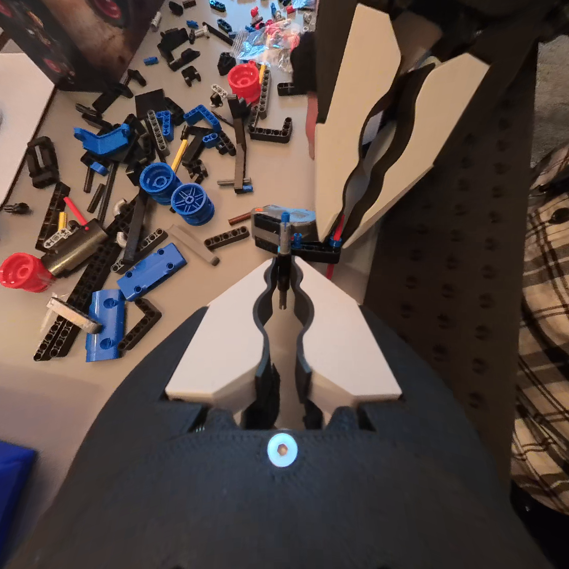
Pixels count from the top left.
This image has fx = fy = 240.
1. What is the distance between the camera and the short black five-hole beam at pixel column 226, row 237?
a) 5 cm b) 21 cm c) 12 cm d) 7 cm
b
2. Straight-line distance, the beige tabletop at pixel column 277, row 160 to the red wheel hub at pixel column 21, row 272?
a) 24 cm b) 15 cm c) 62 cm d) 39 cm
a
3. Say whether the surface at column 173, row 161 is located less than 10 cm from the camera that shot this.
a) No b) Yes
a
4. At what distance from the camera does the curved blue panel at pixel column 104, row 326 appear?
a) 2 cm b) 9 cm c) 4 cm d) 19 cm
d
